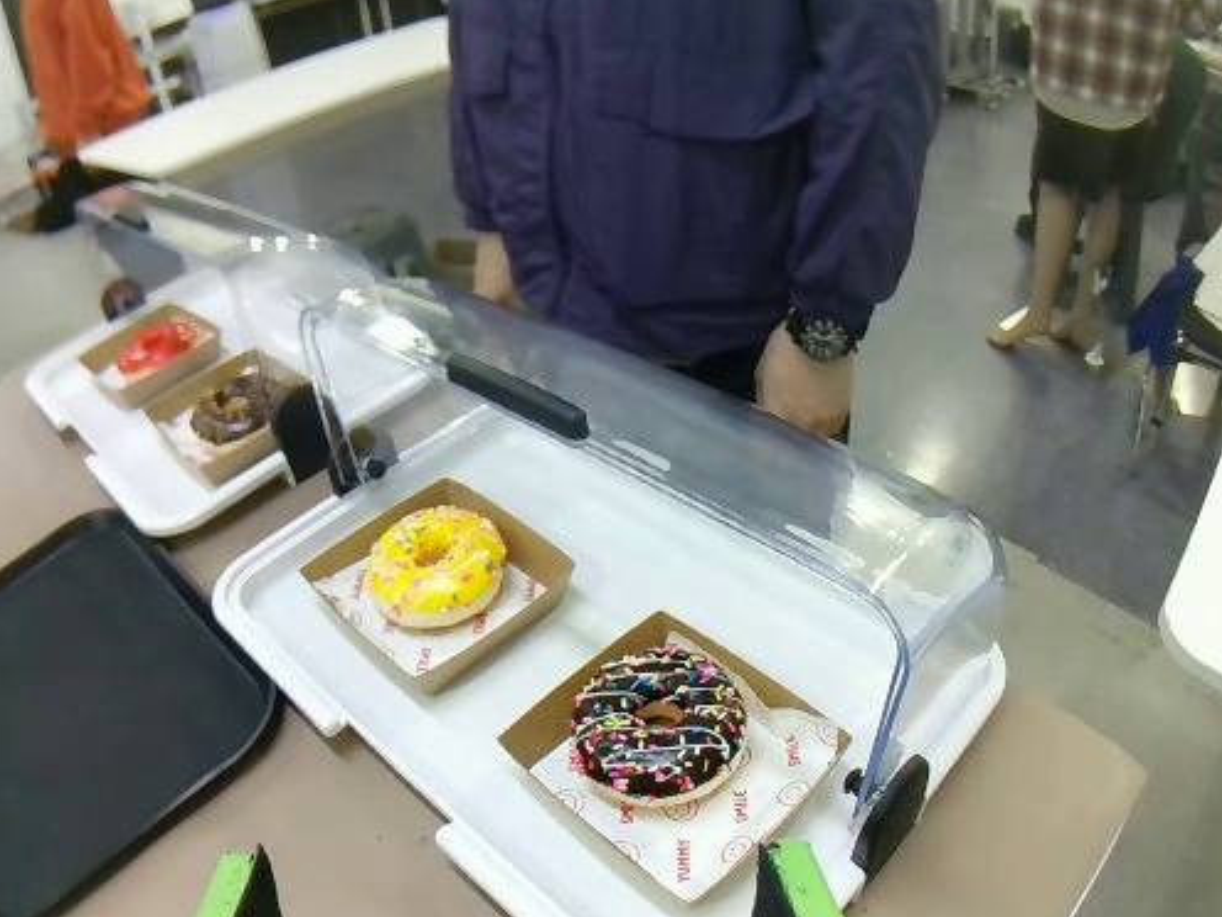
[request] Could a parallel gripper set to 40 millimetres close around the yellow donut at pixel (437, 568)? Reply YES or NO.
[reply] NO
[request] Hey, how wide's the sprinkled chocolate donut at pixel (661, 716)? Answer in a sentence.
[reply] To grasp the sprinkled chocolate donut at pixel (661, 716), the gripper must open about 91 millimetres.
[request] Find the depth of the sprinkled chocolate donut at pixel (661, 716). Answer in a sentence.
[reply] The camera is separated from the sprinkled chocolate donut at pixel (661, 716) by 461 millimetres.
